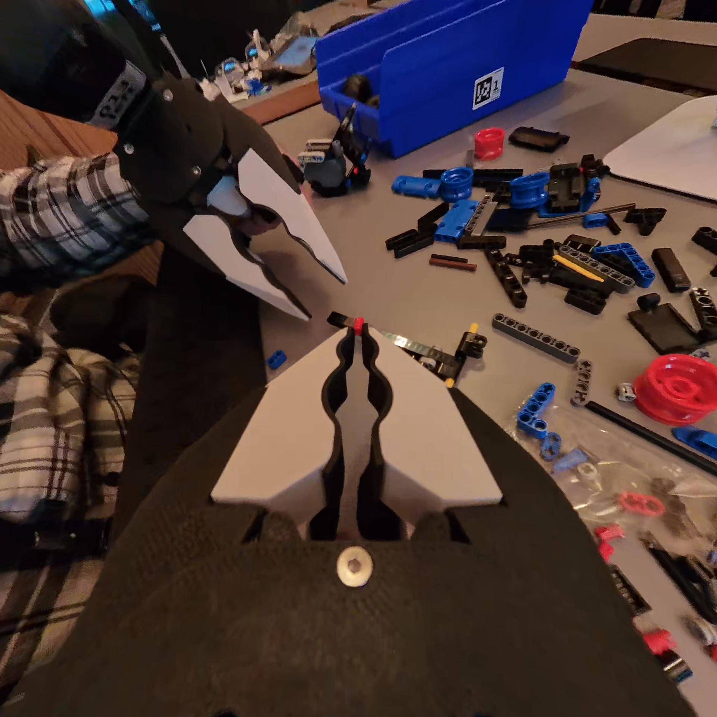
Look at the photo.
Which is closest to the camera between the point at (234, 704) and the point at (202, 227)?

The point at (234, 704).

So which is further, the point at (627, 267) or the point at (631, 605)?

The point at (627, 267).

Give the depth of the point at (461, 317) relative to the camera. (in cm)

Roughly 22.3 cm.

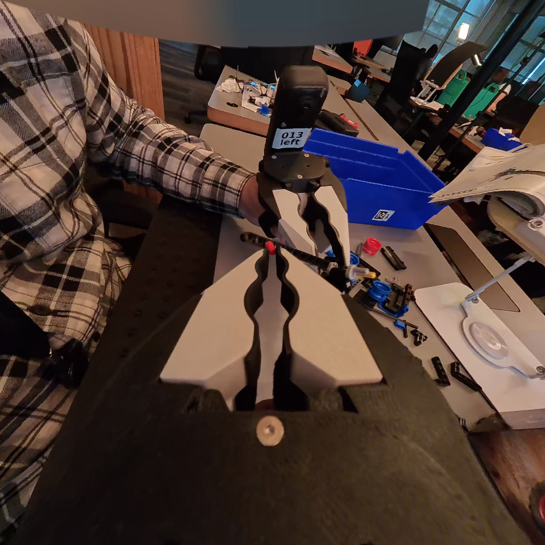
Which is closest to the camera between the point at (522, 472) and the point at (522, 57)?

The point at (522, 472).

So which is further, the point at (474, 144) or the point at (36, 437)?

The point at (474, 144).

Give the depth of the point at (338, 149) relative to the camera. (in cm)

Roughly 56.5 cm.

